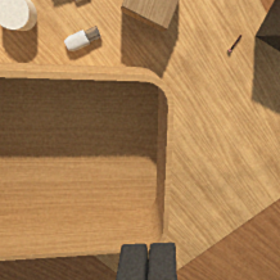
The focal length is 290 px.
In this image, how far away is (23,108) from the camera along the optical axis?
0.366 metres

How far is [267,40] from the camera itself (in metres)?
0.337

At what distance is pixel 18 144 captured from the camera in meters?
0.379

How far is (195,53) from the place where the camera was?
356mm

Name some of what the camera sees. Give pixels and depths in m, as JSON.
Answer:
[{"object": "bin", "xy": [36, 156], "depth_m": 0.384}, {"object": "cylinder", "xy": [13, 9], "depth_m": 0.311}, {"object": "plug", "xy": [81, 39], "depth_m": 0.337}]
